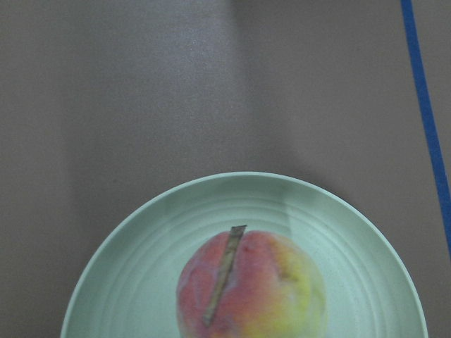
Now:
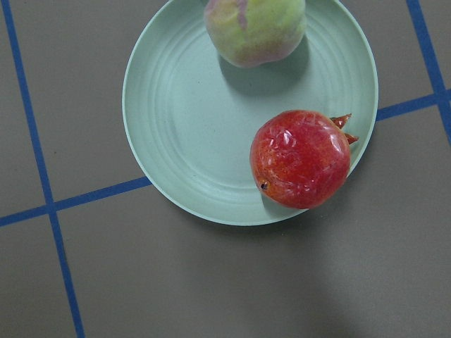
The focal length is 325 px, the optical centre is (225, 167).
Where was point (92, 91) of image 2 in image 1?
[6, 280]
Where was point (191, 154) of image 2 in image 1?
out of view
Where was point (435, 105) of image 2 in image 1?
out of view
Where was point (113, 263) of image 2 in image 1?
out of view
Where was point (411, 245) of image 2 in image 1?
out of view
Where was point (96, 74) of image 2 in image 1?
[19, 254]
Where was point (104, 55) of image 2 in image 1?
[38, 228]
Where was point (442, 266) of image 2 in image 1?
out of view
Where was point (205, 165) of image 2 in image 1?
out of view
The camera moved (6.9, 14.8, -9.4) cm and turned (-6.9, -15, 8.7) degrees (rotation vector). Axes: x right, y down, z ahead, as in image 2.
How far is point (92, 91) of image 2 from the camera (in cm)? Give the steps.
Match in image 1: (6, 280)
Lens distortion: small
With the camera's turn undone = (6, 280) rotated by (6.9, 15, -8.7) degrees = (131, 248)
Parallax in y = 248 - 91 = 157 px
Pixels from centre = 248 - 167 = 81 px
Depth = (focal length × move down - pixels from centre × move ahead) / parallax = (325 × 14.8 - 81 × (-9.4)) / 157 = (4810 - (-761.4)) / 157 = 5571.4 / 157 = 35.5 cm
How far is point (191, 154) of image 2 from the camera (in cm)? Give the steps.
Match in image 1: out of view, so can't triangulate
Depth by eye ≈ 32.3 cm
